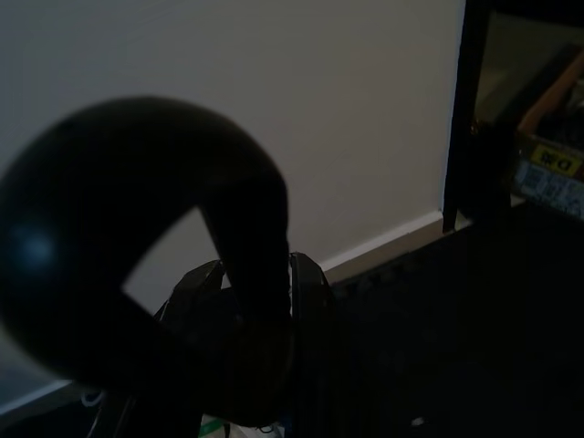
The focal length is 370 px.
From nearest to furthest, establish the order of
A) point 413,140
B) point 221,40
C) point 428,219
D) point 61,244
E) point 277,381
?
point 61,244
point 277,381
point 221,40
point 413,140
point 428,219

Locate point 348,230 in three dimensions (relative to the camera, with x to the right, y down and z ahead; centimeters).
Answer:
(9.6, 3.0, 64.5)

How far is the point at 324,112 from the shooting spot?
1.467ft

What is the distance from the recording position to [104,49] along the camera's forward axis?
327 mm

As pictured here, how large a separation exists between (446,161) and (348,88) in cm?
24.4

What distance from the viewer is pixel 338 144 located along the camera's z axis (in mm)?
490

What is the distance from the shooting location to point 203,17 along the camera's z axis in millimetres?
333

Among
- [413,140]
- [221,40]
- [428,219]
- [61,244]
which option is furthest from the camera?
[428,219]

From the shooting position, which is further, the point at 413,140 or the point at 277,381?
the point at 413,140

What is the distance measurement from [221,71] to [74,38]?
0.419ft

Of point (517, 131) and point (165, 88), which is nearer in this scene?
point (165, 88)

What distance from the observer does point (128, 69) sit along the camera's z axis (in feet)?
1.133

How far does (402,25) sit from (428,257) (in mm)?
472

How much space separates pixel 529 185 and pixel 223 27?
63.7 cm

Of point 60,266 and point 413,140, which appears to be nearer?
point 60,266

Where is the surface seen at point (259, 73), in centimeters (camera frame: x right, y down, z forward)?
(-3.4, -14.5, 38.7)

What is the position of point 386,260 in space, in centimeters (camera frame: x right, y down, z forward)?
(18.7, 9.4, 74.2)

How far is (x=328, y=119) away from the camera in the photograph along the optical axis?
45.5cm

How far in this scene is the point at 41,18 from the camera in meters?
0.297

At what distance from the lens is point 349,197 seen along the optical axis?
58.0 centimetres

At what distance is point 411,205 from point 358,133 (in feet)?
0.733

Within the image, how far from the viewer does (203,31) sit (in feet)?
1.122

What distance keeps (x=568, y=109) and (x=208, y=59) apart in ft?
2.339
